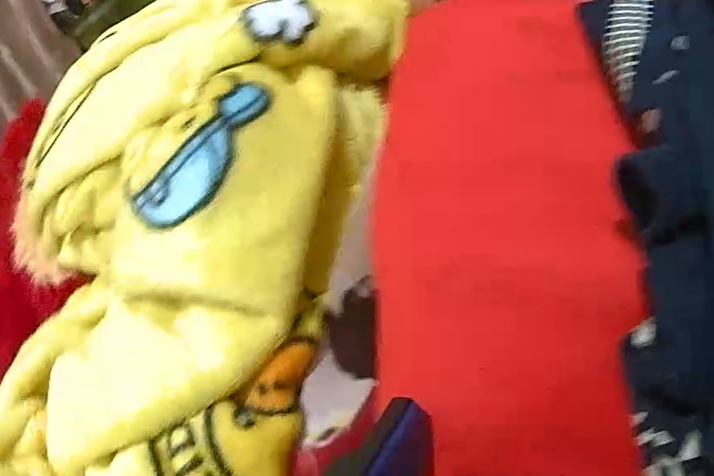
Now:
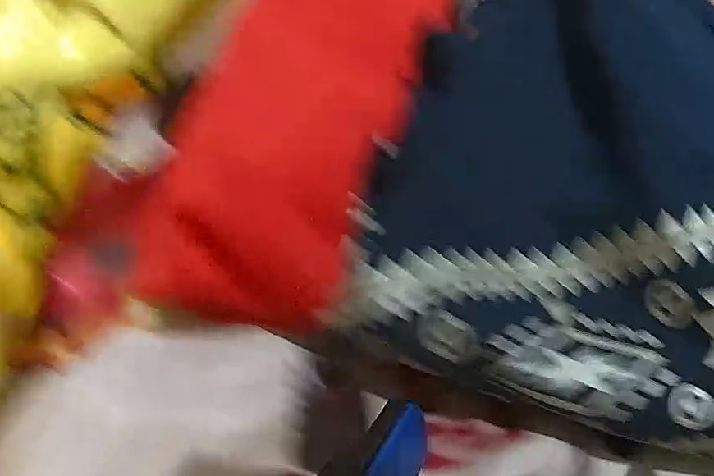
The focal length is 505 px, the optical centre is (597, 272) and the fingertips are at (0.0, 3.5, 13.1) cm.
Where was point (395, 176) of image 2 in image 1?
[674, 369]
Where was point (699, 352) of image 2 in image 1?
out of view
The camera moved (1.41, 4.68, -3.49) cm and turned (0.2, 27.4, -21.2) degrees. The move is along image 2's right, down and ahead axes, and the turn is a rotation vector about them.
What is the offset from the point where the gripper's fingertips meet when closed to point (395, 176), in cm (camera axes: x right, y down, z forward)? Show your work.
In image 1: (674, 369)
Lens distortion: large, but it has little effect on this depth
With the camera's turn undone = (674, 369) rotated by (-0.2, -27.4, 21.2) degrees = (387, 353)
Parallax in y = 353 − 176 = 177 px
Pixels from centre = 353 − 272 = 81 px
Depth = (focal length × move down − pixels from centre × move ahead) / parallax = (505 × 4.68 − 81 × (-3.49)) / 177 = (2363.4 − (-282.69)) / 177 = 2646.09 / 177 = 14.9 cm
Right of the camera ≈ -6.4 cm
Down from the camera ≈ -3.0 cm
Offset = (right, down, depth) − fingertips = (-6.4, -3.0, 14.9) − (0.0, 3.5, 13.1) = (-6.4, -6.5, 1.8) cm
Would closing now pinch that exact spot? no
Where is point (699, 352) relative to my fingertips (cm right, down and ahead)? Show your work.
In image 1: out of view, so can't triangulate
Depth ≈ 13.9 cm
Right of the camera = (x − centre x) × depth / focal length = (699 − 597) × 13.9 / 505 = 2.8 cm
Down from the camera = (y − centre y) × depth / focal length = (352 − 272) × 13.9 / 505 = 2.2 cm
Offset = (right, down, depth) − fingertips = (2.8, 2.2, 13.9) − (0.0, 3.5, 13.1) = (2.8, -1.3, 0.8) cm
Would closing now pinch that exact spot? maybe
